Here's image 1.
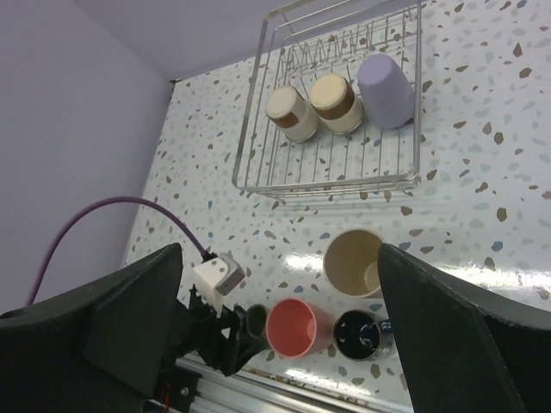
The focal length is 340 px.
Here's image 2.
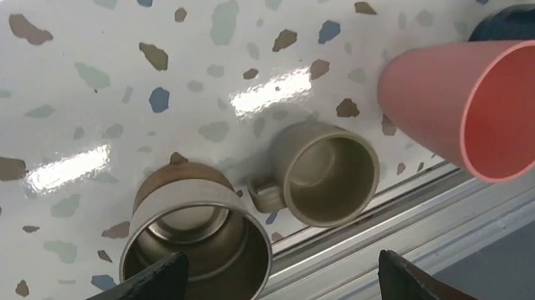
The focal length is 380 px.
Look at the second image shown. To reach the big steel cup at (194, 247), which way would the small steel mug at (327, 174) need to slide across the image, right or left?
Left
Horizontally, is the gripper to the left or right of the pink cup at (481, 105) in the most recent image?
Left
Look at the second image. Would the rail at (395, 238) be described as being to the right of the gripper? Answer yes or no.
Yes
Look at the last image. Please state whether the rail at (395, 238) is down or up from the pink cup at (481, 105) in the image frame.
Down
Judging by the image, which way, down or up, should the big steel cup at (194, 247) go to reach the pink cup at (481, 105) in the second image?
Up
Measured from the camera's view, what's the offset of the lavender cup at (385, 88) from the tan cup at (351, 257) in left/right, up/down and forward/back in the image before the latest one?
0.050 meters to the right, then 0.241 meters up, then 0.002 meters forward
